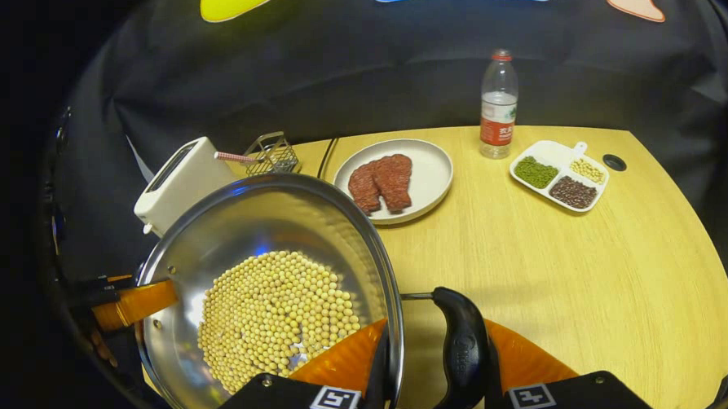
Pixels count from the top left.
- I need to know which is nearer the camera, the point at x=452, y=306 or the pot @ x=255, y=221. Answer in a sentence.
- Looking at the point at x=452, y=306 and the pot @ x=255, y=221, the camera sits closer to the point at x=452, y=306.
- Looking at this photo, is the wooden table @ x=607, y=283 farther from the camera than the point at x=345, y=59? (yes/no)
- no
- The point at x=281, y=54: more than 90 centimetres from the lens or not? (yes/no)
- no
